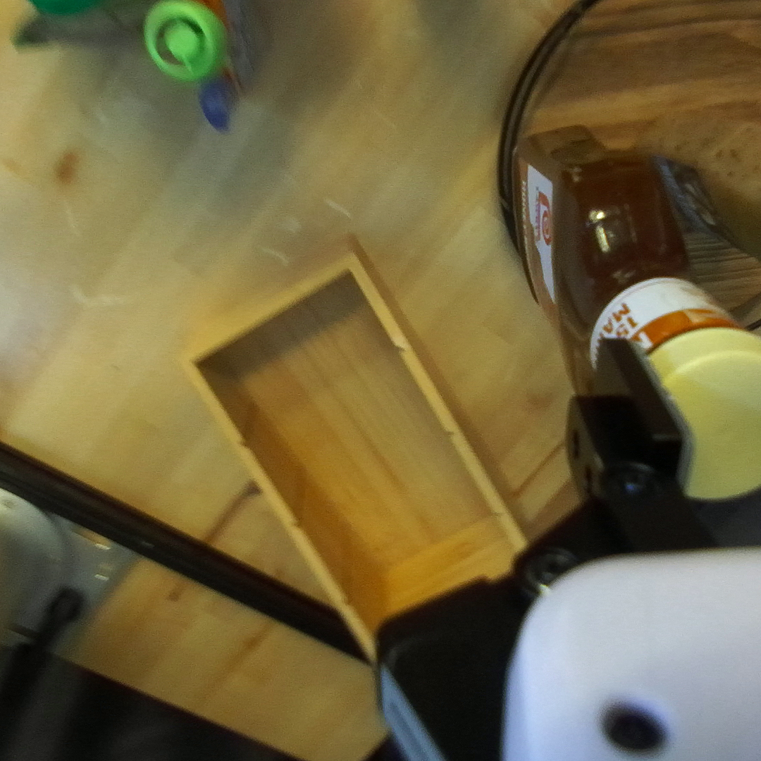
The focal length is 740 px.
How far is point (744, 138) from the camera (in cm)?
35.8
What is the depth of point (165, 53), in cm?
30.4
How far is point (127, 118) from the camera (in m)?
0.45
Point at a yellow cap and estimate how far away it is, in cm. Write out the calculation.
Location: (739, 397)
Edges: (714, 327), (756, 488)
Span in the image = sqrt((756 - 714)^2 + (488 - 327)^2) = 166 px
Physical span: about 3.5 cm
Depth = focal length * physical span / span in the image = 740 * 3.5 / 166 = 15.6 cm
